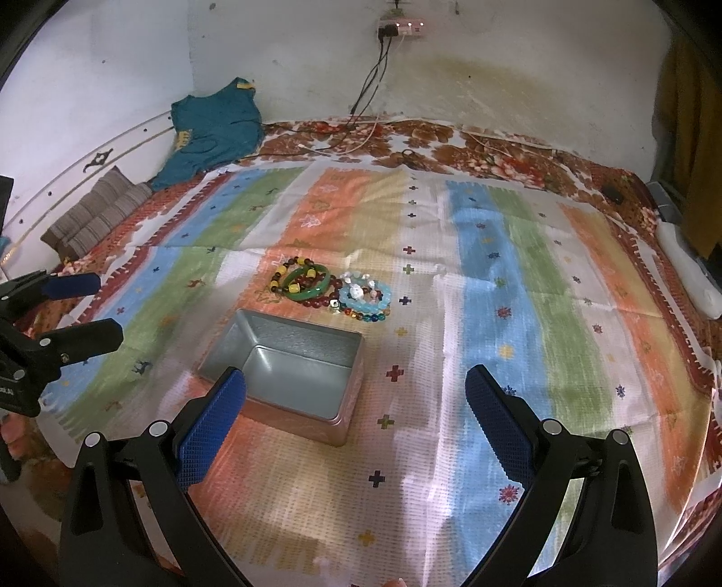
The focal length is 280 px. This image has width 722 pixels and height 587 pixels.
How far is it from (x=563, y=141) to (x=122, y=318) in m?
1.388

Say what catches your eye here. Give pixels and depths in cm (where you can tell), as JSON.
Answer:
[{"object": "striped cushion", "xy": [92, 212]}, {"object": "striped cloth", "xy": [519, 271], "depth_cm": 39.8}, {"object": "empty silver tin", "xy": [289, 361], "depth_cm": 30.2}, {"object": "light blue bead bracelet", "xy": [367, 302]}, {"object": "green bangle", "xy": [308, 283]}]

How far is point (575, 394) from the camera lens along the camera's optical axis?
251 millimetres

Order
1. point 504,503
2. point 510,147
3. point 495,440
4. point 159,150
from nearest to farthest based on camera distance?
point 495,440 → point 504,503 → point 510,147 → point 159,150

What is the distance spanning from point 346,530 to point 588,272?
1.876 ft

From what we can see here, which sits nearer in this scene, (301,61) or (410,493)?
(410,493)

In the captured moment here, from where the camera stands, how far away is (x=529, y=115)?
71.6cm

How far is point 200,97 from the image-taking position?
2.793 ft

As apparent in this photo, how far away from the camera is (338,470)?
21.4 centimetres

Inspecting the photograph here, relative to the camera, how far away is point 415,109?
2.774 ft

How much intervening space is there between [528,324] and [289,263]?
365mm

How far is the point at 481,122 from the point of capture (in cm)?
80.6

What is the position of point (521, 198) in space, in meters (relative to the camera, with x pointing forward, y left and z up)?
(0.600, -0.417, 0.248)

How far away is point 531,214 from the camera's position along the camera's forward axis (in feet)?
1.787

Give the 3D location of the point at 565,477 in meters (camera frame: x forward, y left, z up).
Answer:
(0.042, -0.050, -0.045)

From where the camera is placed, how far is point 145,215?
59.6cm

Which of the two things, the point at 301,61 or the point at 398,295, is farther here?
the point at 301,61

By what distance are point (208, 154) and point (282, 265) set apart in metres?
0.690
